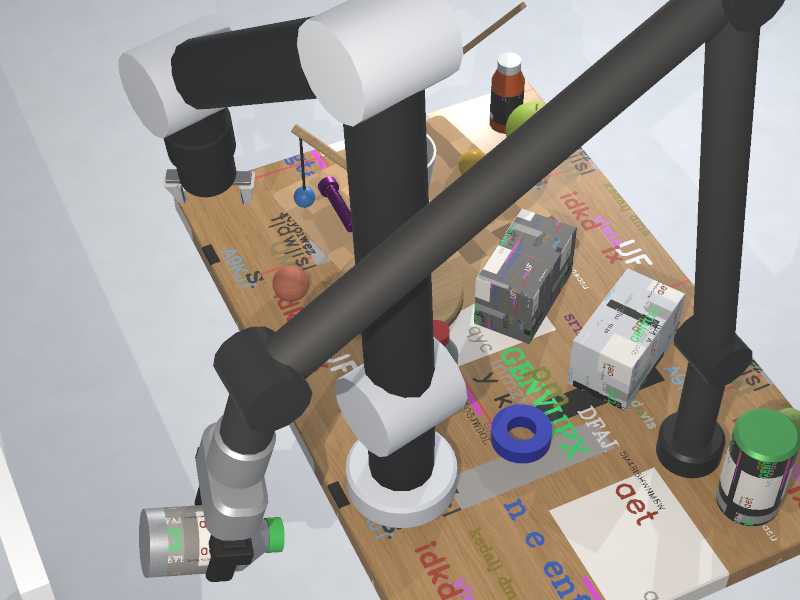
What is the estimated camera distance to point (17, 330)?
2.67 m

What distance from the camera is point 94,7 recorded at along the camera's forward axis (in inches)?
129.56

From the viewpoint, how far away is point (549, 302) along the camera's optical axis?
172.8 cm

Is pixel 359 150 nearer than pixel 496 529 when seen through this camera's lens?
Yes

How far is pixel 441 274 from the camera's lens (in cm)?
176.3

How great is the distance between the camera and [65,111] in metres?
3.06

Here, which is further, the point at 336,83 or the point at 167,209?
the point at 167,209

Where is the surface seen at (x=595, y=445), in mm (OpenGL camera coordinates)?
(212, -158, -1615)

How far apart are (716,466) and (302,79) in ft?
2.17

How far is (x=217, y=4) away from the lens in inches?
129.74

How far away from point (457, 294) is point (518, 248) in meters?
0.10

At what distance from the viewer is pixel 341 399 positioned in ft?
4.82

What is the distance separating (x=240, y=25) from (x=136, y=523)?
128.2 cm

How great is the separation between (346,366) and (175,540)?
494 millimetres

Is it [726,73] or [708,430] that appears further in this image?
[708,430]

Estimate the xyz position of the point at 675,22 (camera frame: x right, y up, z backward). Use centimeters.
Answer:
(20.1, 20.2, -108.6)

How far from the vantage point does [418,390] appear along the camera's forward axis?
1420 millimetres
